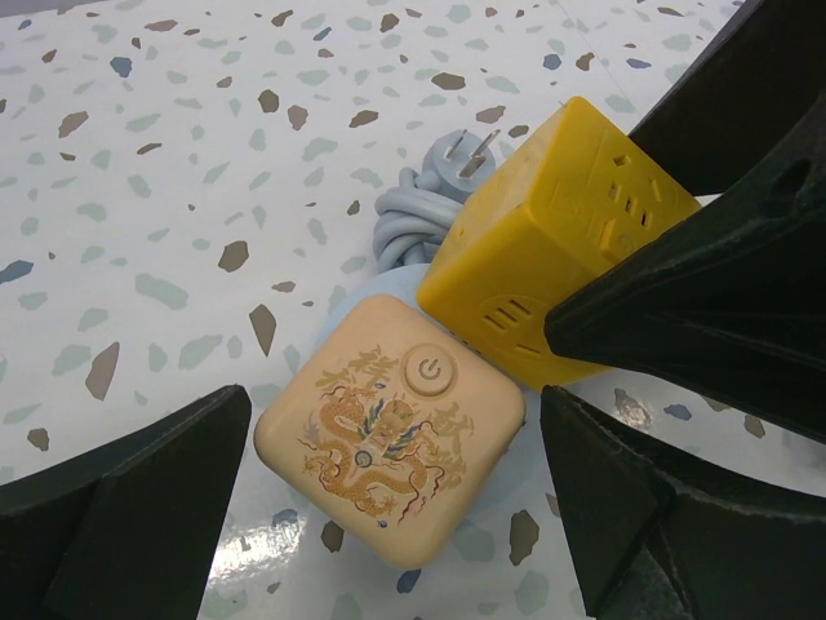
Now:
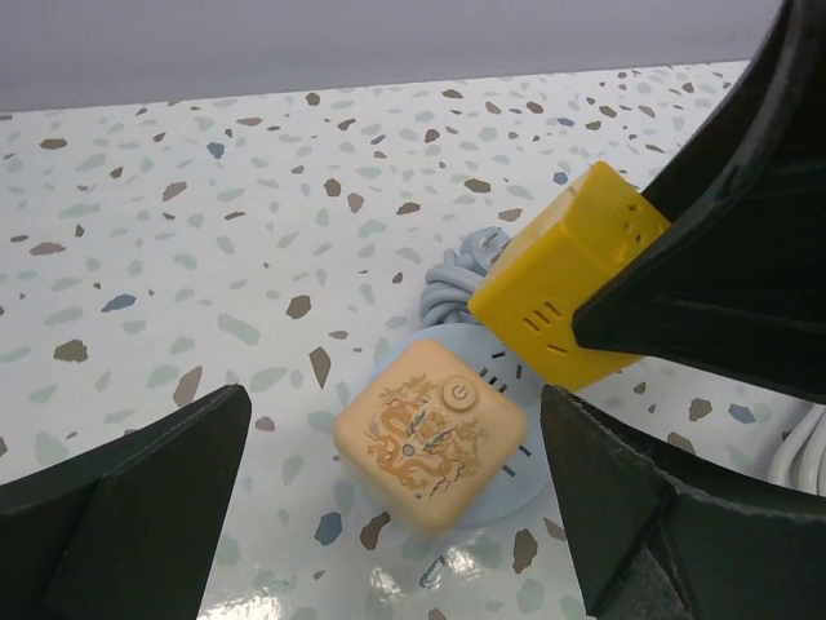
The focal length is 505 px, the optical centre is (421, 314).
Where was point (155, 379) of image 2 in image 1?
[63, 363]
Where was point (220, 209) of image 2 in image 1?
[130, 142]
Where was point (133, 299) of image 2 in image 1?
[30, 265]
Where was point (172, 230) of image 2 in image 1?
[73, 174]
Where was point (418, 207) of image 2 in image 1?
[376, 115]
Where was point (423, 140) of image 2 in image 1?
[379, 28]
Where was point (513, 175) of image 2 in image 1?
[492, 63]
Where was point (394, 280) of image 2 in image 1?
[349, 212]
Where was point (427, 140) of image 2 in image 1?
[384, 28]
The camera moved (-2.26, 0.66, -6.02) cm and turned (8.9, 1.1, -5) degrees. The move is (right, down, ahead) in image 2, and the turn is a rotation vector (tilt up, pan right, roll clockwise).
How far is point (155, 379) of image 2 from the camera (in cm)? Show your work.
Same point in image 1: (63, 363)
Lens distortion: small
Corrected for the turn = (63, 363) rotated by (-8.9, -1.1, 5) degrees = (33, 412)
Parallax in x = 33 - 155 = -122 px
Pixels from centre = 33 - 421 = -388 px
Depth = (focal length * move right - pixels from centre * move ahead) / parallax = (505 * (-2.26) - (-388) * (-6.02)) / (-122) = (-1141.3 - 2335.76) / (-122) = -3477.06 / (-122) = 28.5 cm
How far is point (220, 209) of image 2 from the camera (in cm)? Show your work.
Same point in image 1: (130, 142)
Lens distortion: small
Corrected for the turn = (130, 142) rotated by (-8.9, -1.1, 5) degrees = (142, 200)
Parallax in x = 142 - 220 = -78 px
Pixels from centre = 142 - 421 = -279 px
Depth = (focal length * move right - pixels from centre * move ahead) / parallax = (505 * (-2.26) - (-279) * (-6.02)) / (-78) = (-1141.3 - 1679.58) / (-78) = -2820.88 / (-78) = 36.2 cm
